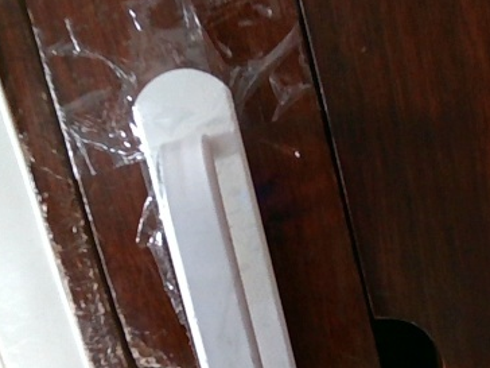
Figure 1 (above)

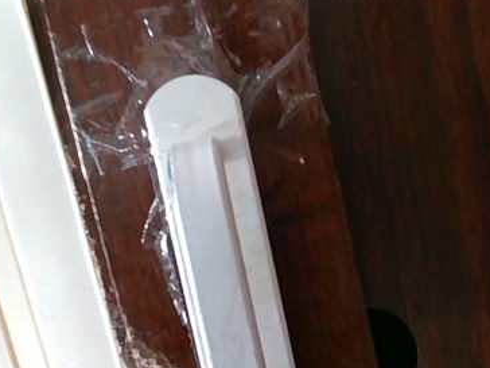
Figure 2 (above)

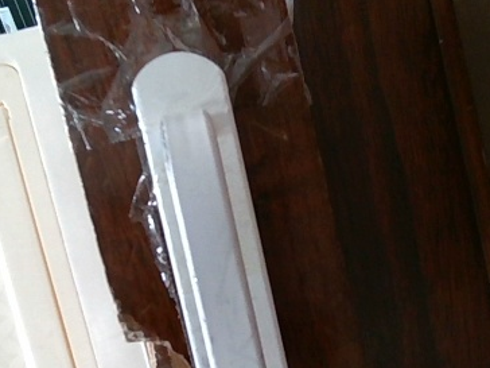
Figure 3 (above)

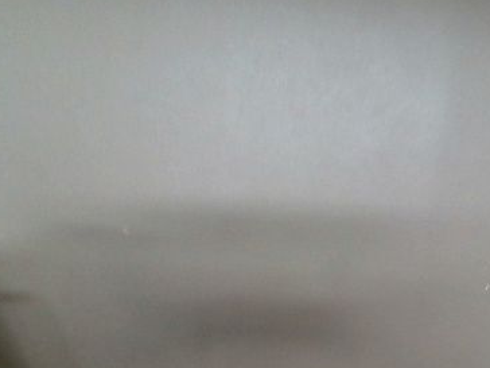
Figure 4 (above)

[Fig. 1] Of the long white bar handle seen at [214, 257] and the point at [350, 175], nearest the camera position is the long white bar handle seen at [214, 257].
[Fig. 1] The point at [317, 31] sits 16.5 cm from the camera.
